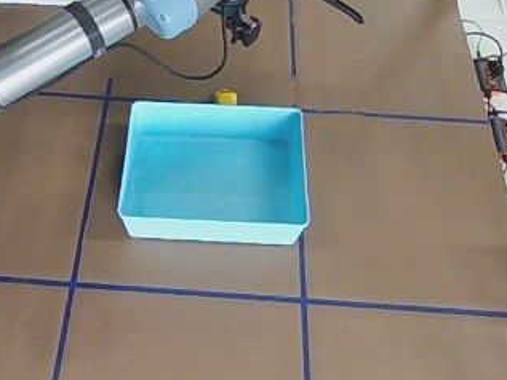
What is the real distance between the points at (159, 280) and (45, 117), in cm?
42.4
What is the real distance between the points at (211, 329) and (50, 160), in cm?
45.1
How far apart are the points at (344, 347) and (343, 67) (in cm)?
60.2
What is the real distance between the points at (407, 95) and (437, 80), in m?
0.084
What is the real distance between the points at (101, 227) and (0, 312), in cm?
22.1
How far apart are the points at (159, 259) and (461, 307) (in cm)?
52.2
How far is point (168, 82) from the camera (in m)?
1.273
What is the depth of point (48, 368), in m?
0.945
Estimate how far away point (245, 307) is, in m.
1.002
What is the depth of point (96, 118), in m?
1.224
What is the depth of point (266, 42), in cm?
135.1
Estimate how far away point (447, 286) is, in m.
1.022
